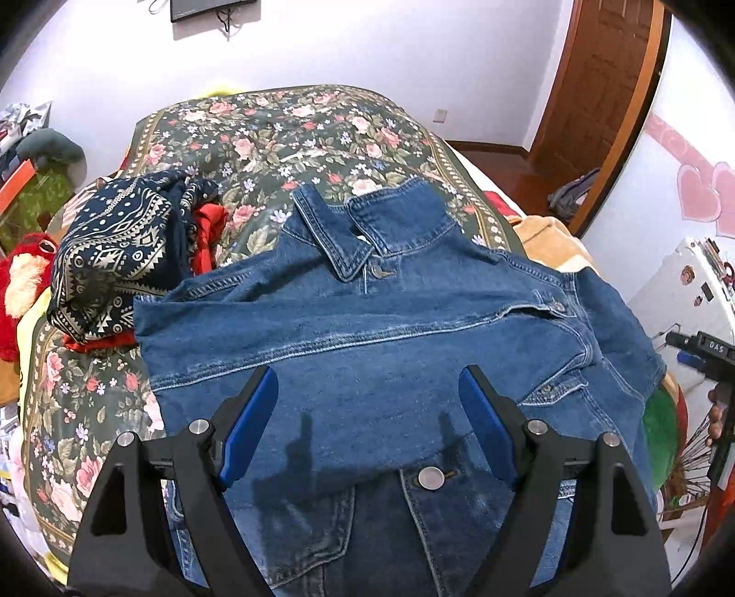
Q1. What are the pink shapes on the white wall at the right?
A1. Hearts

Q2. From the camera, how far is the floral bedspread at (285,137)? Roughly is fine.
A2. 45cm

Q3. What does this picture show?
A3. A two-jawed gripper with blue pads is held over a blue denim jacket lying on a bed with a dark floral cover, in a room with white walls and a brown door.

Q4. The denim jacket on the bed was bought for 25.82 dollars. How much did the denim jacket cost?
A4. 25.82 dollars

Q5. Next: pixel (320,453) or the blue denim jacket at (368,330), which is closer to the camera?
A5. pixel (320,453)

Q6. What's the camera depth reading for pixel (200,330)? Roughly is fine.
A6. 20cm

